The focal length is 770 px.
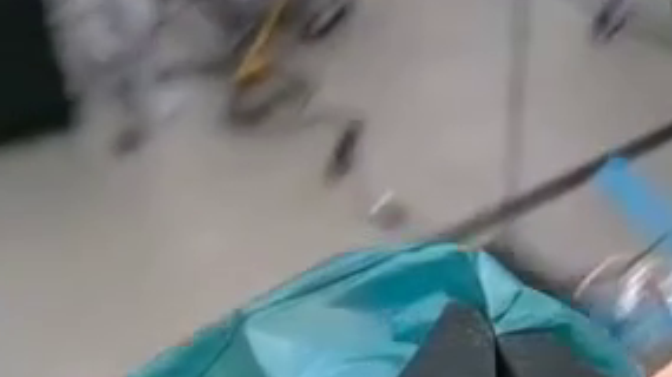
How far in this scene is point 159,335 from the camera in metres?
1.788

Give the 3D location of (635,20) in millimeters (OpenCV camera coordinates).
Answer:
(1304, -734, 3212)

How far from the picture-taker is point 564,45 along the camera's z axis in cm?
299.9

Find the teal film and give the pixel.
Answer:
[305,373]

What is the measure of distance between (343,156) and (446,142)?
341 millimetres

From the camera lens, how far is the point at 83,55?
9.043 ft

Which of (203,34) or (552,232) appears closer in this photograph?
(552,232)

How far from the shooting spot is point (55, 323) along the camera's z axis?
183.1cm

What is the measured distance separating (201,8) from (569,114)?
1.475 m

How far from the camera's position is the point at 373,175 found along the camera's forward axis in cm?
229.1

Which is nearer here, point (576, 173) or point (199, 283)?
point (199, 283)

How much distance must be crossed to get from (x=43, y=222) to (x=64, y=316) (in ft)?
1.251

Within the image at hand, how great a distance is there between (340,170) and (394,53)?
0.802 metres

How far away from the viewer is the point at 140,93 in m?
2.574

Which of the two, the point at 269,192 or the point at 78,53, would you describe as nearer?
the point at 269,192

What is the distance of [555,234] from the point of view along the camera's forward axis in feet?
6.744

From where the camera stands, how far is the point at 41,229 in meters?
2.102

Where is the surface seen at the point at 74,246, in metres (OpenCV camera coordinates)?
(-0.663, 0.151, 2.047)
